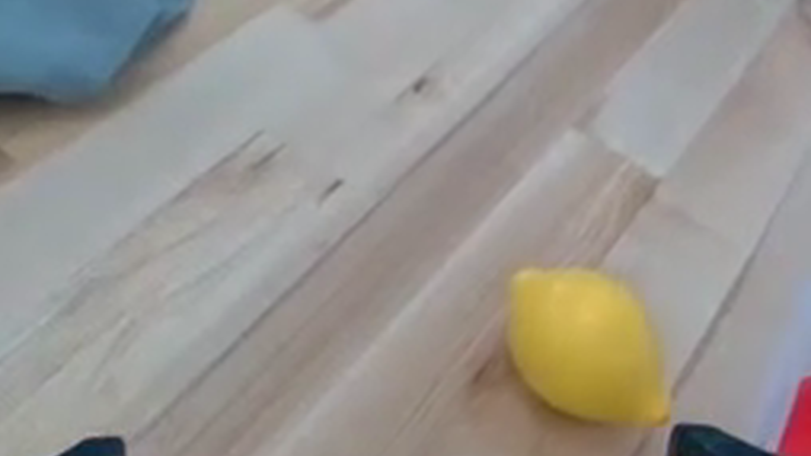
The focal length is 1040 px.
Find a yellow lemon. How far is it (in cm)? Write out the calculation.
Position in the image: (582, 336)
Edges: (509, 345), (656, 345)
Span in the image = 656 − 509 = 147 px
Real span ≈ 4.4 cm
Distance = focal length × real span / span in the image = 1040 × 4.4 / 147 = 31.1 cm
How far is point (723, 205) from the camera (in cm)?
42.2
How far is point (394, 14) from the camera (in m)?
0.46
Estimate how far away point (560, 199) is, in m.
0.41
